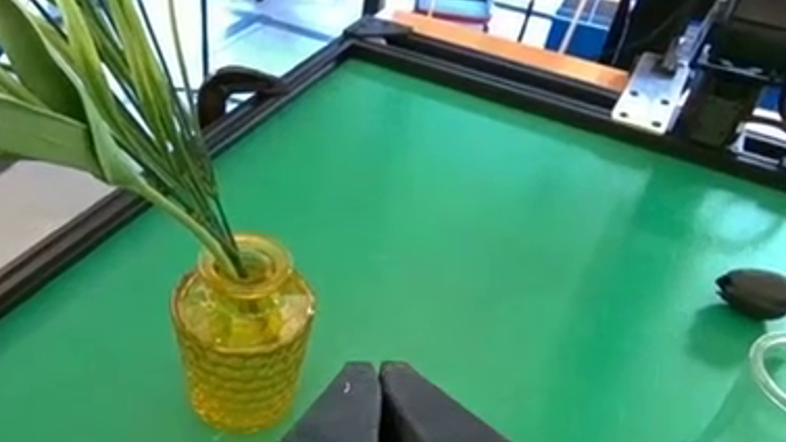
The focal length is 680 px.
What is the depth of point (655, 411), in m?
0.401
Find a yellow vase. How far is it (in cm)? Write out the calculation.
Pixel: (242, 338)
Opposite edges: (180, 345), (311, 322)
Size in pixels = √((311 − 180)² + (345 − 322)²) = 133 px
Physical size ≈ 6.6 cm
Depth = focal length × physical size ÷ size in pixels = 680 × 6.6 ÷ 133 = 33.7 cm
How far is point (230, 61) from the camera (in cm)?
257.9
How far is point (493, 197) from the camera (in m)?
0.557
